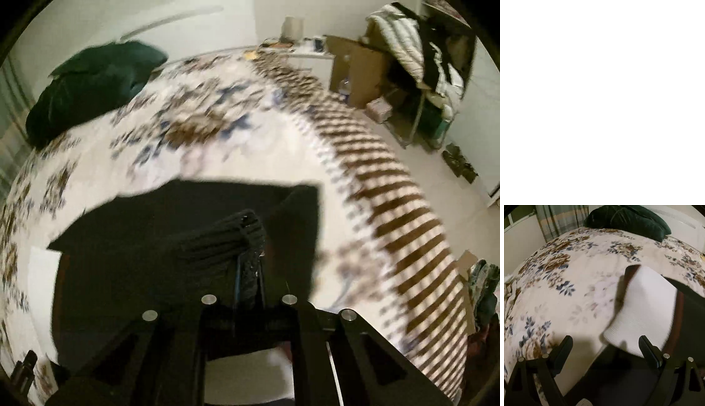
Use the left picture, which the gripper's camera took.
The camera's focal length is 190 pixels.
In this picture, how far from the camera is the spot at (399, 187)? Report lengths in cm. About 28.0 cm
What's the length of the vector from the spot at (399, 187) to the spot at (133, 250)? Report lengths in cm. About 46.2 cm
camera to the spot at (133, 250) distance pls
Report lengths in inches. About 9.3 in
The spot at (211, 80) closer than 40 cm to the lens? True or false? False
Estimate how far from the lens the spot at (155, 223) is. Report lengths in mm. About 265 mm
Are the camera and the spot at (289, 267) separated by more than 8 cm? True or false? True
